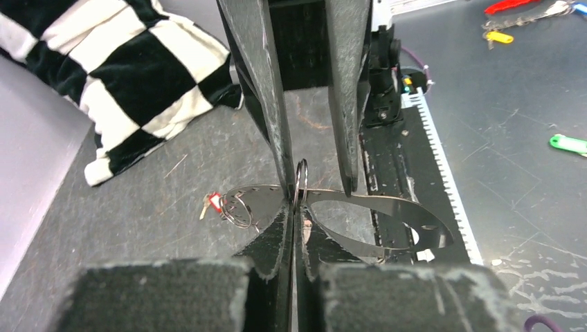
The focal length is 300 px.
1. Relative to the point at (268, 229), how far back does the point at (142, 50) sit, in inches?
19.8in.
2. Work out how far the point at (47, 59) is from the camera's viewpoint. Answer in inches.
23.4in.
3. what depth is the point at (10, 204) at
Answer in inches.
24.7in.
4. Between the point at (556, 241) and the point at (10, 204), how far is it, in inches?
38.3in.
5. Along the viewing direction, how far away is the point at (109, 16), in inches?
23.1in.
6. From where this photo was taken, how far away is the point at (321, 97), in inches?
25.5in.
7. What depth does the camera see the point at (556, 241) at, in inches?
15.1in.
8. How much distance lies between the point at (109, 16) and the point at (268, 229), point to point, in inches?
26.9in.
